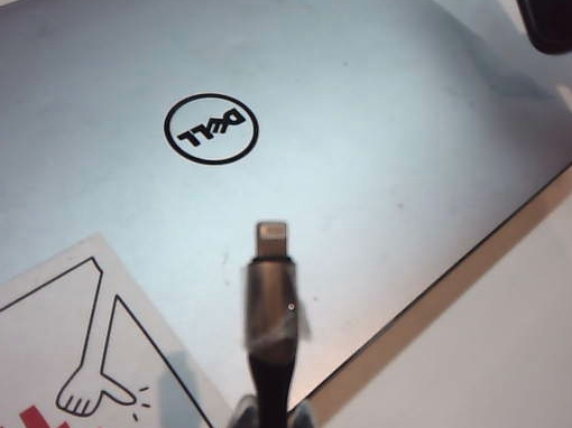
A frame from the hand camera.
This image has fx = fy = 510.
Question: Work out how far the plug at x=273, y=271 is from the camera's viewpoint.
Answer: I'd estimate 9.3 cm.

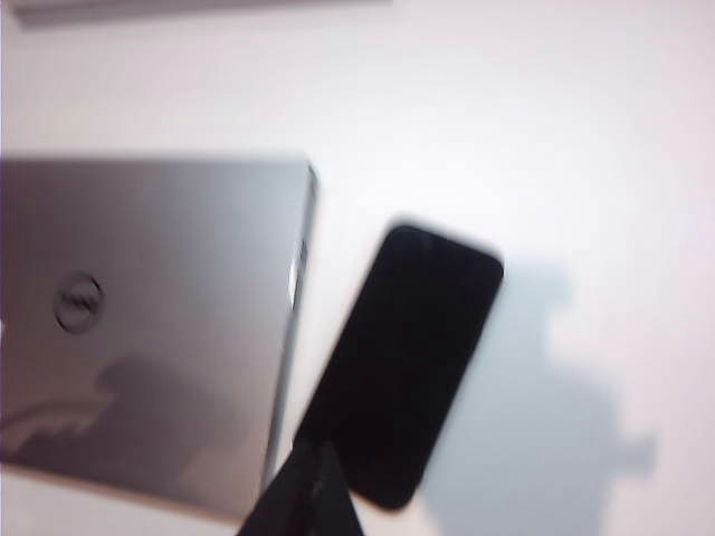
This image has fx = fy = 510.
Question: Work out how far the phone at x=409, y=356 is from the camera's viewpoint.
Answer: I'd estimate 30.3 cm.

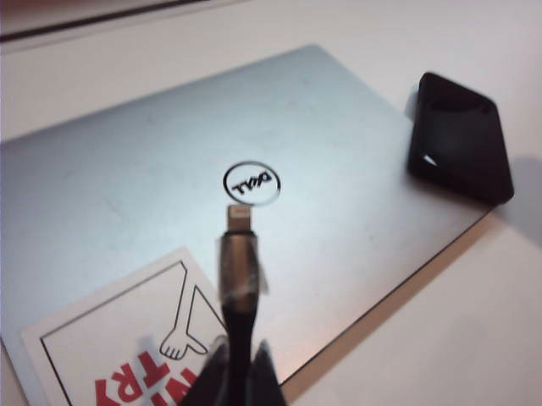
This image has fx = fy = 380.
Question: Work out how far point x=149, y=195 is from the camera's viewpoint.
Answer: I'd estimate 24.9 cm.

